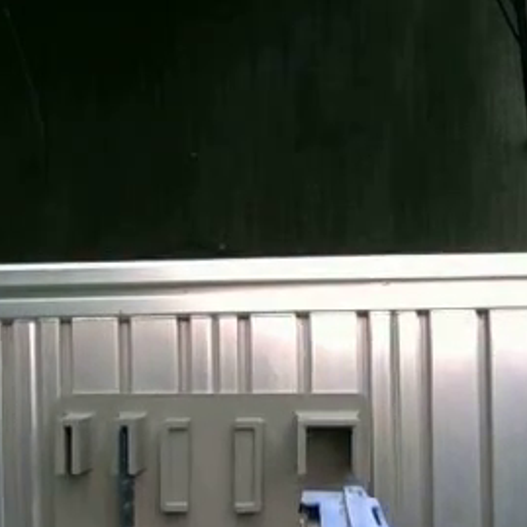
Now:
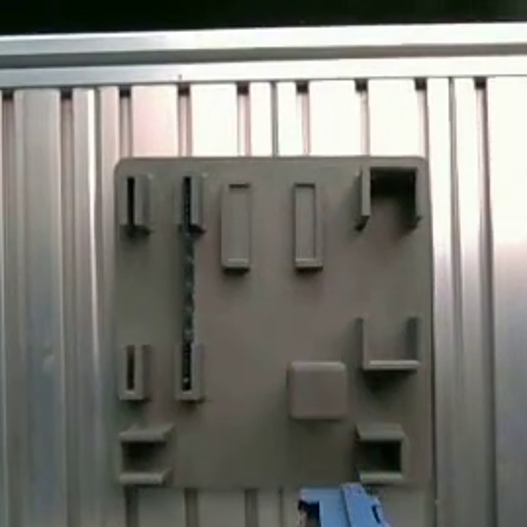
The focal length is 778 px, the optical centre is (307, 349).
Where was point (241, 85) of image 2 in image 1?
[182, 317]
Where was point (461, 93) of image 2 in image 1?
[403, 325]
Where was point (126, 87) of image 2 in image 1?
[67, 318]
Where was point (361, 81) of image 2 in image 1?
[303, 313]
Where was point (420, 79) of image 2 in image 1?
[362, 312]
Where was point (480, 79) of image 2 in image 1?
[423, 311]
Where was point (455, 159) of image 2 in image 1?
[398, 393]
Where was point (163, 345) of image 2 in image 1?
out of view
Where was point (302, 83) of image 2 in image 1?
[244, 316]
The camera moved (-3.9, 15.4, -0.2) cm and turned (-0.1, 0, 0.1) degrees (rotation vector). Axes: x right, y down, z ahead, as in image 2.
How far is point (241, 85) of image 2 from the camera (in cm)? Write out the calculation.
Match in image 1: (182, 317)
Lens distortion: small
Without the rotation = (182, 317) rotated by (0.1, 0, -0.1) degrees = (182, 316)
Shift in y = 316 - 85 = 231 px
Pixels from centre = 316 - 349 = -33 px
Depth = (focal length · move down - pixels from centre · move ahead) / shift = (778 · 15.4 - (-33) · (-0.2)) / 231 = (11981.2 - 6.6) / 231 = 11974.6 / 231 = 51.8 cm
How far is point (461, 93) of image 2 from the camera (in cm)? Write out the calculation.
Match in image 1: (403, 325)
Lens distortion: small
Without the rotation = (403, 325) rotated by (0.1, 0, -0.1) degrees = (403, 323)
Shift in y = 323 - 93 = 230 px
Pixels from centre = 323 - 349 = -26 px
Depth = (focal length · move down - pixels from centre · move ahead) / shift = (778 · 15.4 - (-26) · (-0.2)) / 230 = (11981.2 - 5.2) / 230 = 11976 / 230 = 52.1 cm
